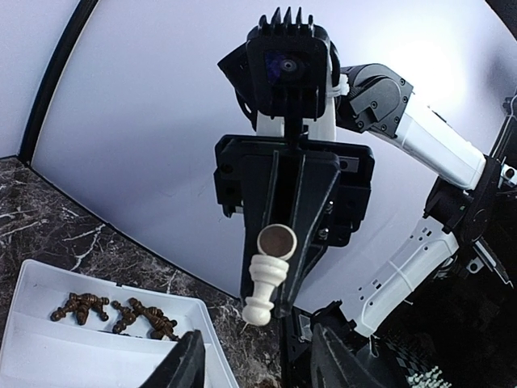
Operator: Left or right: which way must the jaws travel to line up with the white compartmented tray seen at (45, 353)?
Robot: left
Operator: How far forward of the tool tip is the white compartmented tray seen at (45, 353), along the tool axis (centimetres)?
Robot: 6.0
